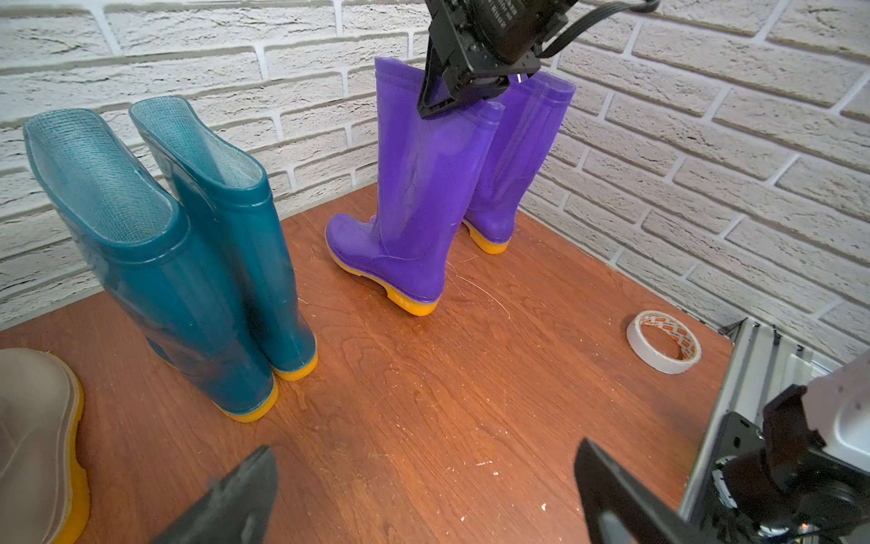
jaw tip to the outermost teal boot at (215, 176) distance:
22 centimeters.
